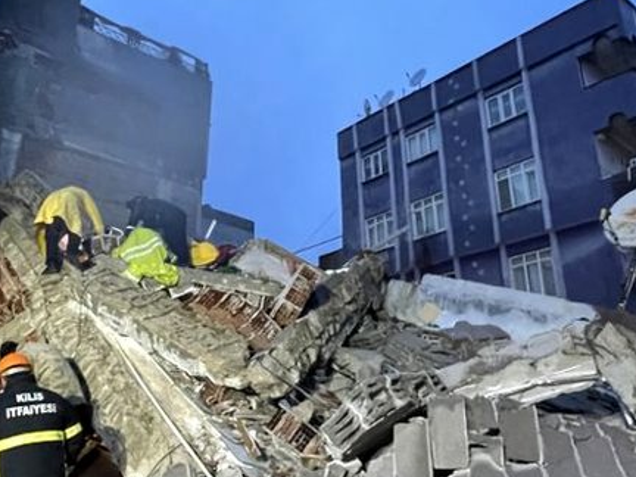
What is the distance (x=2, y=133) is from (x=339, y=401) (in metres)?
14.4

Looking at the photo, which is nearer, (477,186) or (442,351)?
(442,351)

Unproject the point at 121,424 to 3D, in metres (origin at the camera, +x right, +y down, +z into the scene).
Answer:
(-1.59, 1.51, 4.20)

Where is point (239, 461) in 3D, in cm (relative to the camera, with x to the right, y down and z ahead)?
(-52, 147, 345)

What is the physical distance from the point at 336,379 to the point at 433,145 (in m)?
15.7

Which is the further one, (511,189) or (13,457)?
(511,189)

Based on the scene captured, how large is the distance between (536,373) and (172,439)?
2674mm

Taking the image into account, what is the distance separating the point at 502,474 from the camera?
128 inches

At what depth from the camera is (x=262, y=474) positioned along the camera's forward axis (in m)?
3.41

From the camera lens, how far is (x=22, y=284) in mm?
6732

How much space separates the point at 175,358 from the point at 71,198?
361 centimetres

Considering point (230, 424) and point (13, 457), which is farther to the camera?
point (230, 424)

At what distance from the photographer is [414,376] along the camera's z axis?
4256mm

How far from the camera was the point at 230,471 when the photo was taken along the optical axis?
11.2 ft

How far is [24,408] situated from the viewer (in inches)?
132

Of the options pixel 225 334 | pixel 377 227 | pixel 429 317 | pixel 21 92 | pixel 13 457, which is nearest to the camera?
pixel 13 457

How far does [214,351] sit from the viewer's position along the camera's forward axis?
4.37 meters

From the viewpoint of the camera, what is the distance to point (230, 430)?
150 inches

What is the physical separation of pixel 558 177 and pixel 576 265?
103 inches

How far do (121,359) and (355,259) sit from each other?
3.35 metres

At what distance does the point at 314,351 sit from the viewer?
4837mm

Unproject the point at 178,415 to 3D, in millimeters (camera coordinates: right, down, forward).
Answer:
(-1049, 1337, 3938)

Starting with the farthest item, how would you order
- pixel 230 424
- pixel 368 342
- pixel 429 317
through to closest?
pixel 429 317 > pixel 368 342 > pixel 230 424
